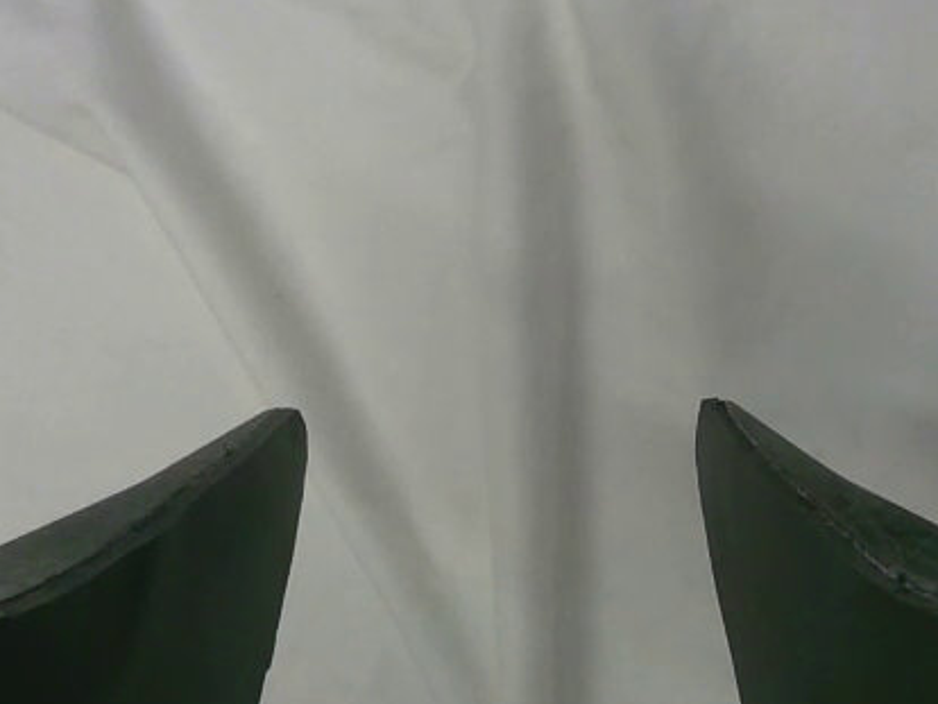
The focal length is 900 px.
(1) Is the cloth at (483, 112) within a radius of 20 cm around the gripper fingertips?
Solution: yes
